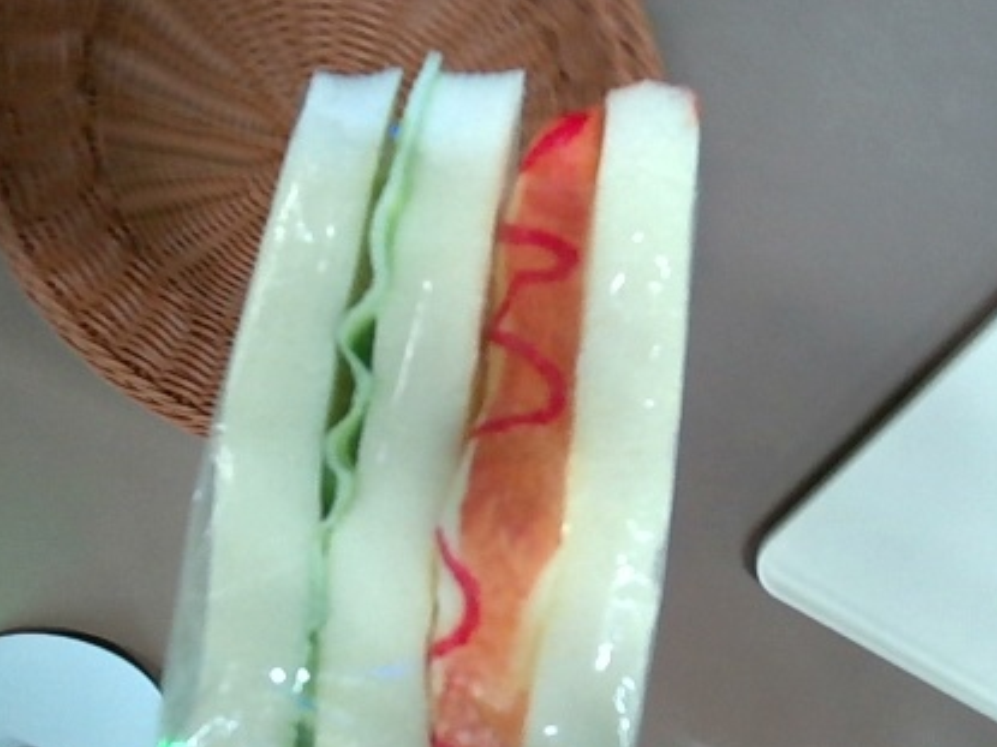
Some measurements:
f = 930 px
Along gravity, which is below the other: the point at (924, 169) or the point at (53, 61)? The point at (924, 169) is lower.
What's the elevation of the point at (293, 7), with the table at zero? It's 0.015 metres up.
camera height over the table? The camera is at 0.451 metres.
